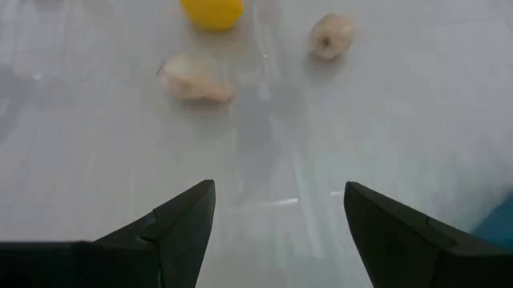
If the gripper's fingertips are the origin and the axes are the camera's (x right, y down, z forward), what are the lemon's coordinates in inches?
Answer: (-2.2, -6.0, 6.1)
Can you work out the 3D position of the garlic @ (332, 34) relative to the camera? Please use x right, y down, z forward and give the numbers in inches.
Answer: (2.7, -4.1, 9.5)
